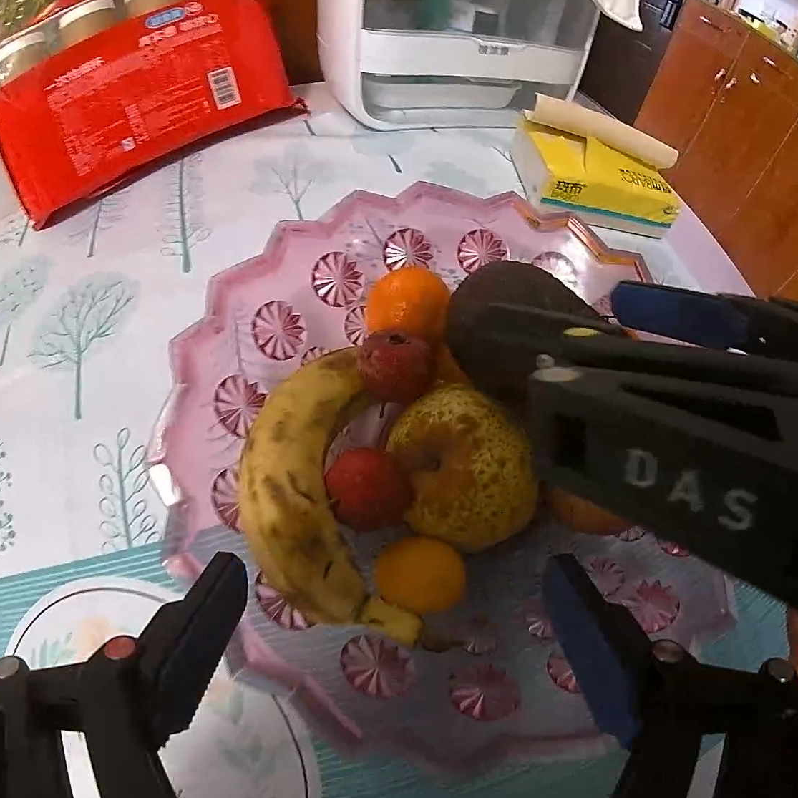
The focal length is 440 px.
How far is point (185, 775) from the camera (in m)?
0.158
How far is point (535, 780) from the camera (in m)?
0.168
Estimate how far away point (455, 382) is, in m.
0.184
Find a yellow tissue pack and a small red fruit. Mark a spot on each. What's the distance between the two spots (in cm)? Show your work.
Yellow tissue pack: pixel (612, 189), depth ≈ 27.5 cm
Small red fruit: pixel (369, 493), depth ≈ 16.3 cm
Difference across the image ≈ 28.9 cm
Depth difference = 27.5 − 16.3 = 11.2 cm
Distance = √(difference across the image² + depth difference²) = √(28.9² + 11.2²) = 31.0 cm
